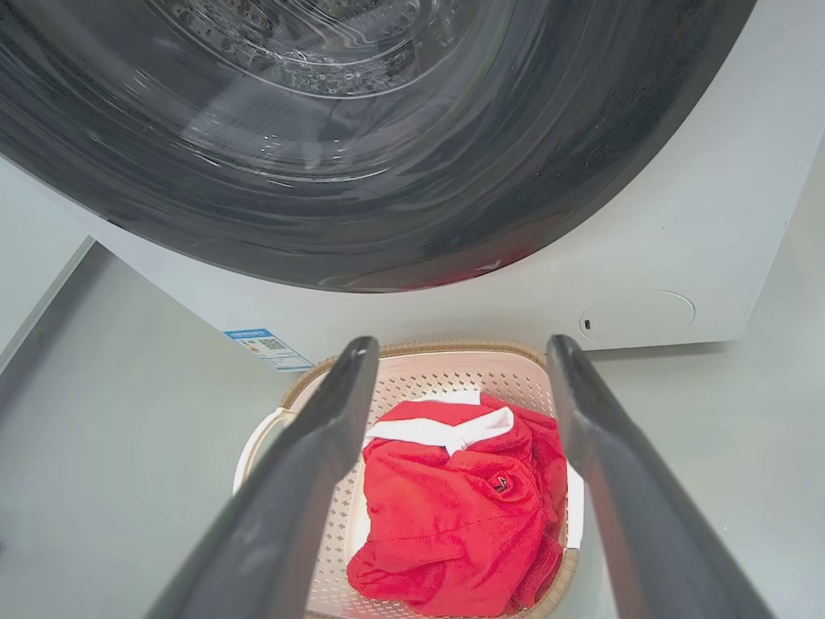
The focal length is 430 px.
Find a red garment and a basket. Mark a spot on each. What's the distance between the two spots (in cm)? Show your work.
Red garment: at (460, 556), depth: about 35.0 cm
Basket: at (426, 368), depth: about 44.3 cm
Difference across the image: about 15.2 cm
Depth difference = 44.3 - 35.0 = 9.3 cm
Straight-line distance = sqrt(difference across the image^2 + depth difference^2) = sqrt(15.2^2 + 9.3^2) = 17.8 cm
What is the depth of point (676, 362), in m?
0.501
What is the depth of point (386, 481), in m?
0.390
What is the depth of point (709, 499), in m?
0.409
